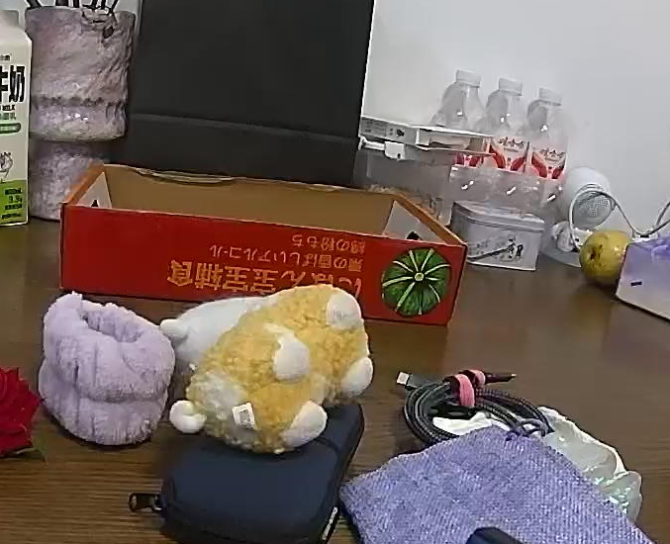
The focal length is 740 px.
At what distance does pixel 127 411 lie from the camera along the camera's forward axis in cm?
33.9

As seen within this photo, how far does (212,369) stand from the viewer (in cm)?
30.5

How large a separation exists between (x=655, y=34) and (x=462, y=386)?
79.4 centimetres

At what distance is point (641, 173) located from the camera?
1038 mm

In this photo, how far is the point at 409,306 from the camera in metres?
0.610

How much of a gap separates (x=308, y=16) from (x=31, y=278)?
0.413 metres

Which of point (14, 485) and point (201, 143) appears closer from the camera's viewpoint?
point (14, 485)

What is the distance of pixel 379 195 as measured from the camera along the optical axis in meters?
0.811

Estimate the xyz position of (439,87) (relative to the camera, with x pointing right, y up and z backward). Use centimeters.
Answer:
(14.1, 24.2, -94.5)

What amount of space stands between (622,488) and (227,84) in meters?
0.616

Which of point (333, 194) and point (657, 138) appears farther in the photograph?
point (657, 138)

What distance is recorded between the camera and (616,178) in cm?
103.2

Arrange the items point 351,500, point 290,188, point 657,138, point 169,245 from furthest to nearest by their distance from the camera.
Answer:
point 657,138, point 290,188, point 169,245, point 351,500

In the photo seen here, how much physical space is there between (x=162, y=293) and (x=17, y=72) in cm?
32.1

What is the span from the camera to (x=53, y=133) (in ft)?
2.428

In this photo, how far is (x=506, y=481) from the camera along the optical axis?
0.308 metres

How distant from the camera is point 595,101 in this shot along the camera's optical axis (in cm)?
99.2

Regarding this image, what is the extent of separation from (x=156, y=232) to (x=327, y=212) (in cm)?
28.3

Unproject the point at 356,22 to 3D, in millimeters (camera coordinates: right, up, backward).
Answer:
(29, 274, -782)

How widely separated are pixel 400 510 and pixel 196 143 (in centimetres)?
56.9

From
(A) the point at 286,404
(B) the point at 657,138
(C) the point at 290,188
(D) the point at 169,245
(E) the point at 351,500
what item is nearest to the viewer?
(A) the point at 286,404

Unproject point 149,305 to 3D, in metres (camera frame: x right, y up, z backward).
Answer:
(-0.143, -0.025, -0.560)

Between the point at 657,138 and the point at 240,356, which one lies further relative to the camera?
the point at 657,138
